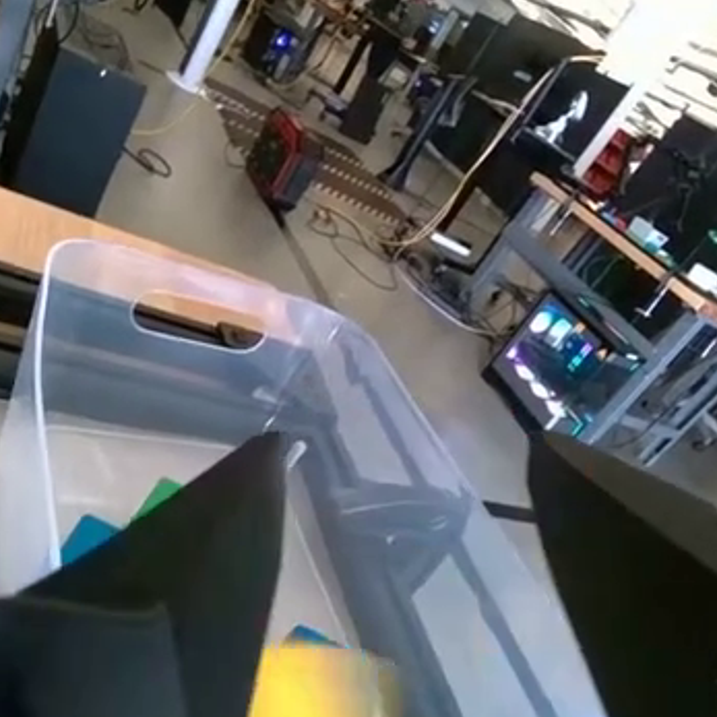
<question>how far ahead along the gripper direction is the yellow block at (315, 680)</question>
<answer>6.1 centimeters</answer>
<question>What's the left-right and up-down distance between where the gripper is pointing and the yellow block at (315, 680)?</question>
<answer>left by 1.8 centimeters, then down by 10.7 centimeters</answer>
